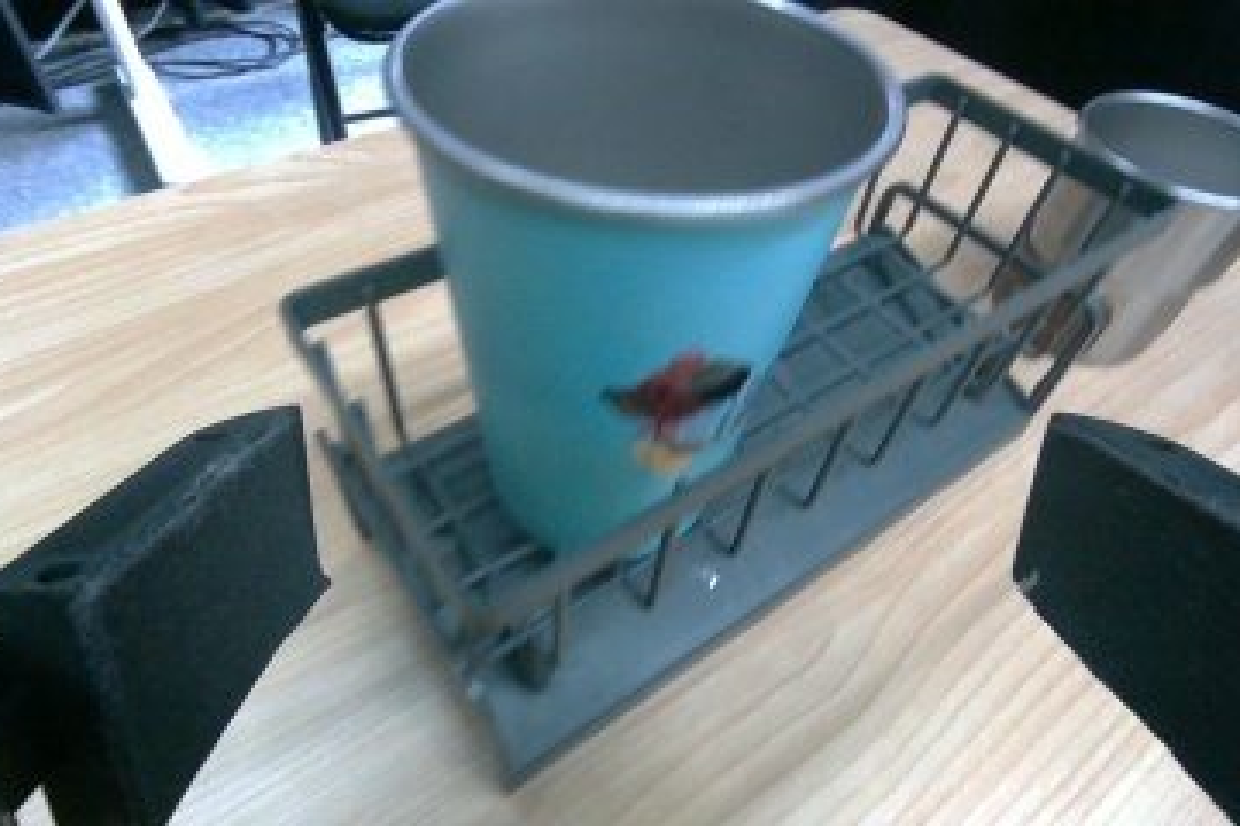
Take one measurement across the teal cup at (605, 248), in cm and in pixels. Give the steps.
Real size ≈ 6.9 cm
Endpoints: (452, 290), (858, 181)
Apparent size = √((858 − 452)² + (290 − 181)²) = 420 px
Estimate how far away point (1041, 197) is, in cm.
23.8
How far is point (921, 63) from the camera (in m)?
0.49
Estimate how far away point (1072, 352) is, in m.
0.26
